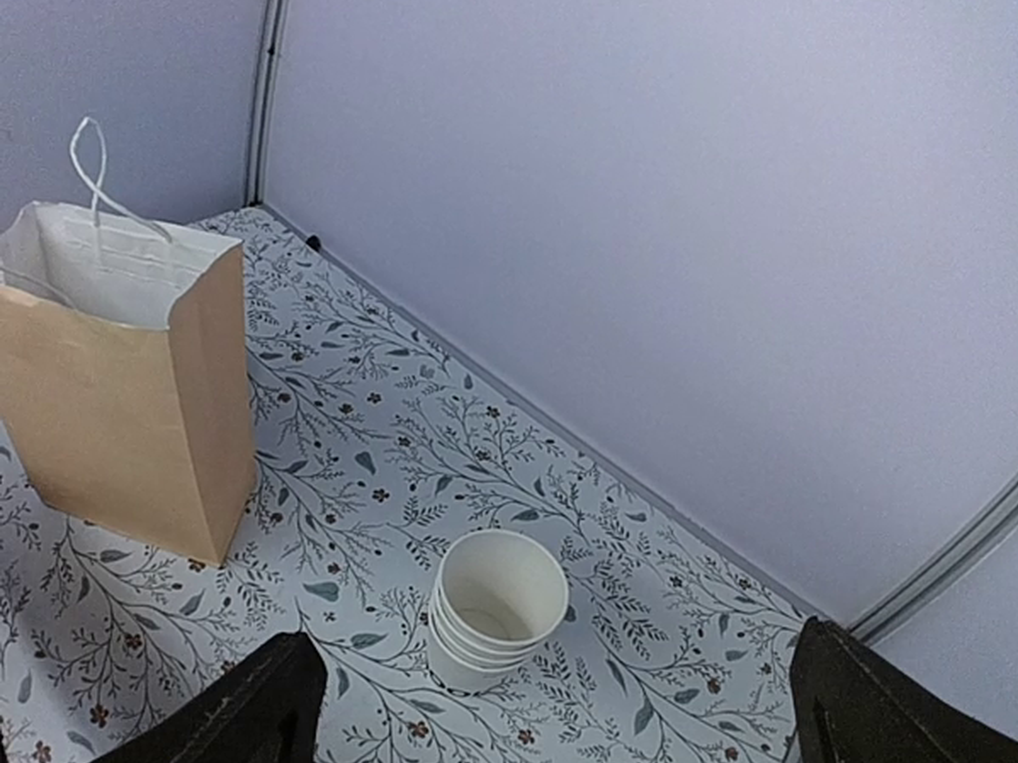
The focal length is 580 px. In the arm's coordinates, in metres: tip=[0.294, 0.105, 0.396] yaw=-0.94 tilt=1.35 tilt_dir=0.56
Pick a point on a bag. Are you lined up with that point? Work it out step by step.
Bag: at (123, 379)
Going straight down, the gripper lands: below the image
Offset right in the image ≈ -0.229 m
Offset up in the image ≈ 0.195 m
Image right, in the arm's axes = (cos(yaw), sin(yaw)) = (cos(-0.94), sin(-0.94)) = (0.590, -0.808)
Image up, in the arm's axes = (-sin(yaw), cos(yaw)) = (0.808, 0.590)
Move = offset right · image right + offset up · image up = -0.229 · (0.590, -0.808) + 0.195 · (0.808, 0.590) = (0.022, 0.300) m
New position = tip + move = (0.294, 0.105) + (0.022, 0.300) = (0.316, 0.405) m
Length of the move = √(0.022² + 0.300²) = 0.301 m
Lined up (within 0.02 m)? 0.301 ≥ 0.02, so no
